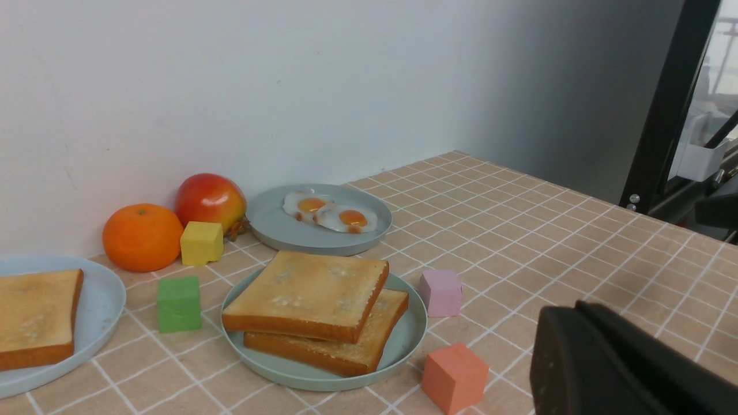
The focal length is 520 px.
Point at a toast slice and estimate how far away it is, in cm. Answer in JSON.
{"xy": [308, 298], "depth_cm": 45.3}
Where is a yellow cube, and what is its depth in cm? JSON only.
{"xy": [200, 242], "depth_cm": 55.1}
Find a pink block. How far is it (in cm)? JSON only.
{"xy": [439, 287], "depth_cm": 51.1}
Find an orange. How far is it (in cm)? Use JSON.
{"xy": [142, 231], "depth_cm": 52.9}
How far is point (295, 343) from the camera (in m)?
0.43
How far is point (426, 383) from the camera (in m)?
0.42
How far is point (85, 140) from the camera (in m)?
0.51
